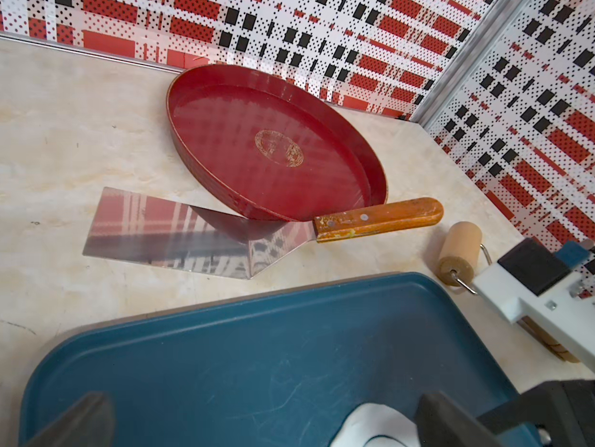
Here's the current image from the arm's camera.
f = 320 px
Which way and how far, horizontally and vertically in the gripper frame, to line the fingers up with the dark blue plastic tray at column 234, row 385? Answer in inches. Aligning the claw with the dark blue plastic tray at column 234, row 385 in the end effector's frame takes 0.7 in left and 3.7 in down.
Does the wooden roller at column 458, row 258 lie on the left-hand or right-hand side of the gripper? Should be right.
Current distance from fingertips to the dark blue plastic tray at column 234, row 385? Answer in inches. Around 5.0 in to the dark blue plastic tray at column 234, row 385.
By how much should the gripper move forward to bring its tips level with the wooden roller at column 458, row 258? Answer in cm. 25.1 cm ahead.
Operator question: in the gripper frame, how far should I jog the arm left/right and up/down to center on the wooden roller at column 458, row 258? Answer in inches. Aligning the claw with the wooden roller at column 458, row 258 in the end effector's frame takes 8.9 in right and 4.1 in down.
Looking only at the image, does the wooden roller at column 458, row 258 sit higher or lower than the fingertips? In the image, the wooden roller at column 458, row 258 appears higher than the fingertips.
